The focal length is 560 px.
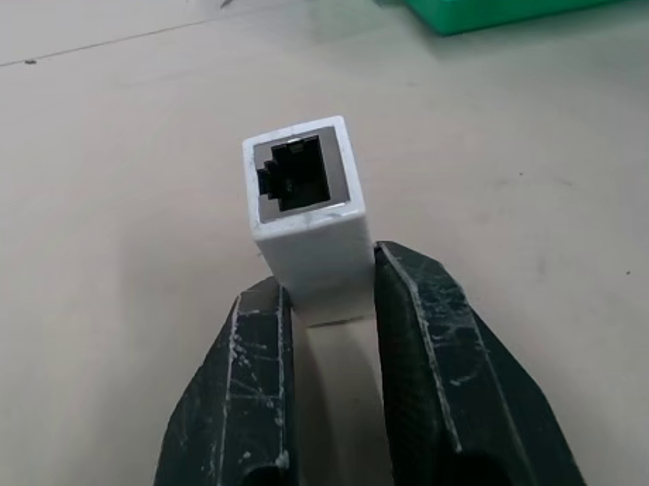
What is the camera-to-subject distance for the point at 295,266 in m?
0.09

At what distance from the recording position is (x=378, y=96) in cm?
16.8

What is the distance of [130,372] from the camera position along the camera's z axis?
0.336 ft

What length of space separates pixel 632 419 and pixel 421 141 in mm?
84

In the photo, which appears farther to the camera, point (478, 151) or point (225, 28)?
point (225, 28)

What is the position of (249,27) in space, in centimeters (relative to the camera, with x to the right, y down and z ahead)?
(-2.9, -8.4, 21.6)

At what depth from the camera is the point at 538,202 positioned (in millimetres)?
129

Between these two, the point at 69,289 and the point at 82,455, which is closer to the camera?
the point at 82,455

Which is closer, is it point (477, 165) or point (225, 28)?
point (477, 165)

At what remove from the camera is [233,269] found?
118 millimetres

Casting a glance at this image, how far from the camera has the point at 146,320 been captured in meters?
0.11

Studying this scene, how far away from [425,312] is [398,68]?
125 millimetres

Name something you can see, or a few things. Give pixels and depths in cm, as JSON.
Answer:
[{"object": "white coupler", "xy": [308, 204], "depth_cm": 9.0}]

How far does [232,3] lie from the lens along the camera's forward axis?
234 mm

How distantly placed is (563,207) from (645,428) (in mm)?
52

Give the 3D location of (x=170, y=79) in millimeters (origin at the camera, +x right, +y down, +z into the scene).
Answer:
(-54, -57, 192)

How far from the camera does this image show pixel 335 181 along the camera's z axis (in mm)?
85

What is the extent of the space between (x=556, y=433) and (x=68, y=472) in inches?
2.99
